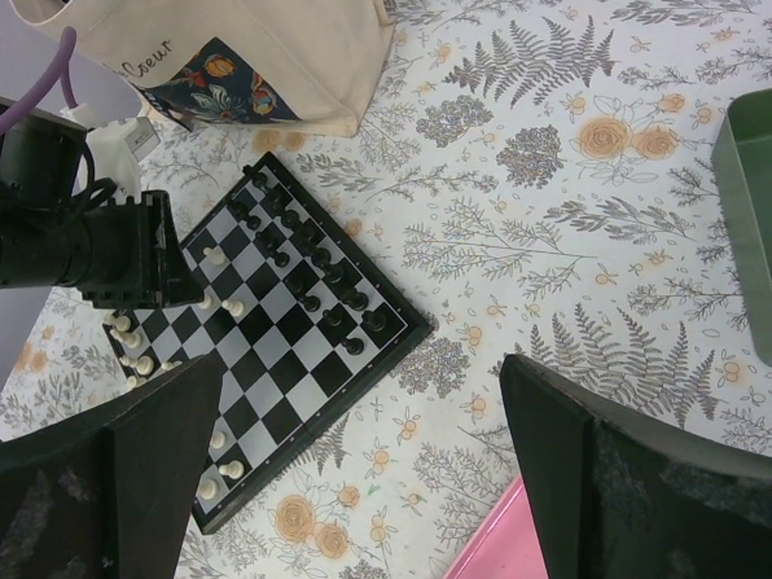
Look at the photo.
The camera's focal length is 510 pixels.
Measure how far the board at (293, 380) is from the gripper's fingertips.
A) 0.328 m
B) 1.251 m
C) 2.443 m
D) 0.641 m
A

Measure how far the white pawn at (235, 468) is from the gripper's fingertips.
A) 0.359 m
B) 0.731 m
A

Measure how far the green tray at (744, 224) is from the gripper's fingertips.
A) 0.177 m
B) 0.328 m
B

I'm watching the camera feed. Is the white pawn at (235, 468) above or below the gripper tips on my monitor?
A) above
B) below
B

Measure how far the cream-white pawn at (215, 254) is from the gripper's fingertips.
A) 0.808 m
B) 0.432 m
B

